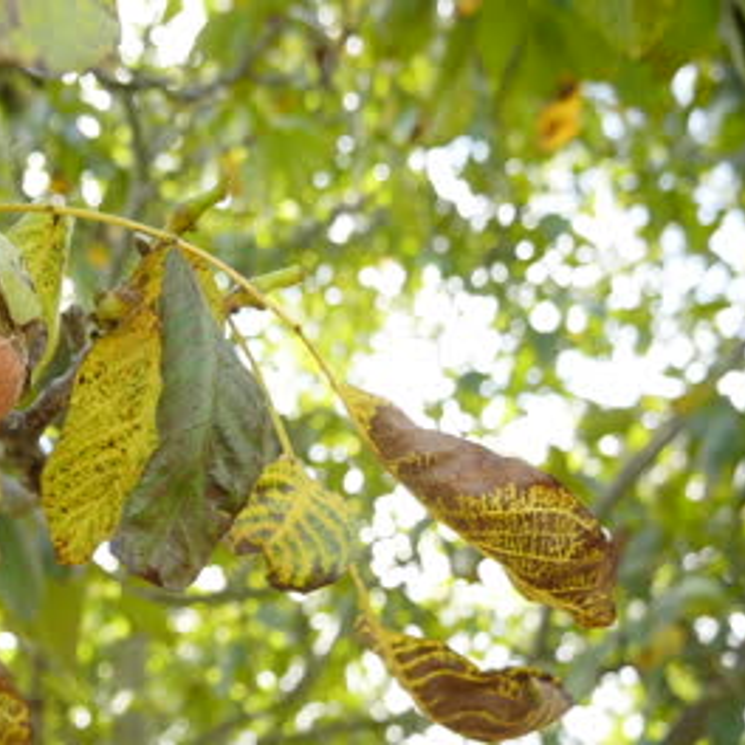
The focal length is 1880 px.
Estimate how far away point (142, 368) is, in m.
0.442
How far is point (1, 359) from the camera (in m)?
0.406
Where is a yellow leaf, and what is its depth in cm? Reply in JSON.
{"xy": [108, 427], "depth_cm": 43.4}
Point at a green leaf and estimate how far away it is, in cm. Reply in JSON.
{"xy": [193, 441], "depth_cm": 42.8}
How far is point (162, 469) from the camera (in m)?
0.430
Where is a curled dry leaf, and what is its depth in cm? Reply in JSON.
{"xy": [500, 509], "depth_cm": 42.7}
